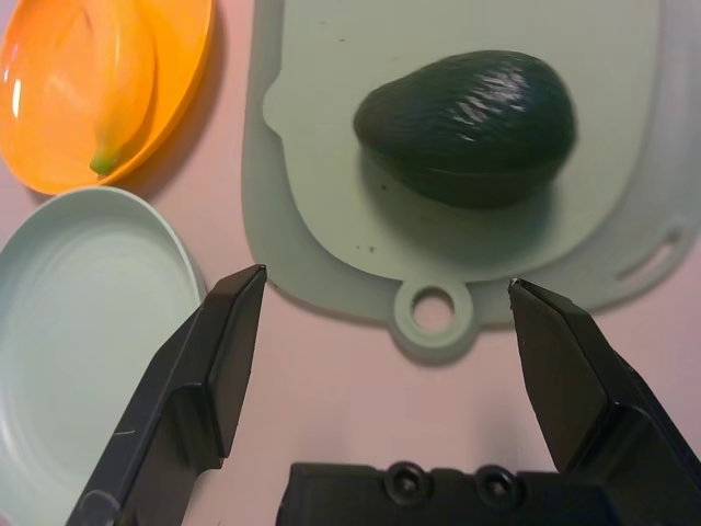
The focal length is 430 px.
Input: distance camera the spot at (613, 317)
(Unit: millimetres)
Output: 177
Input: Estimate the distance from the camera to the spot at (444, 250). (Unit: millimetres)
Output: 204
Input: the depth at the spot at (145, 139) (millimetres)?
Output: 281
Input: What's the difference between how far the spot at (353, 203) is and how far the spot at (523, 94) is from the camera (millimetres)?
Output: 79
